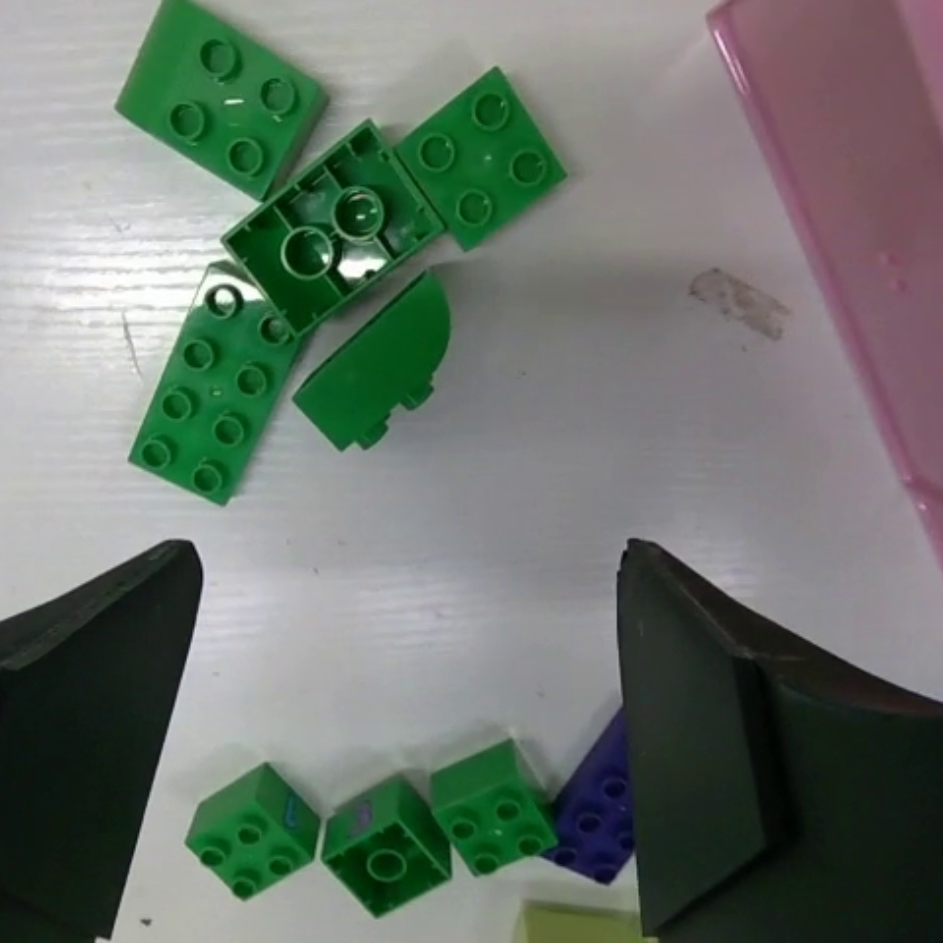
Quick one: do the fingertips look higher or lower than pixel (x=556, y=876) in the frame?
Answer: higher
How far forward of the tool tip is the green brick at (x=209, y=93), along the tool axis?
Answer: 0.107 m
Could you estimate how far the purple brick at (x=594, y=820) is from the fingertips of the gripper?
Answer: 0.162 m
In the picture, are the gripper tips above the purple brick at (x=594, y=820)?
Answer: yes
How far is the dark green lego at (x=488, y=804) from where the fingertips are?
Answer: 0.135 m
